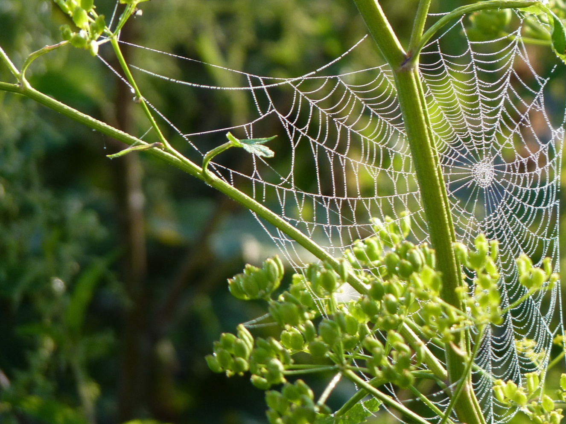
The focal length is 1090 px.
How far away does the flower bud cluster @ column 363, row 320 sit from the point where this was shot? Answer in a sentence.
The depth is 296 mm.
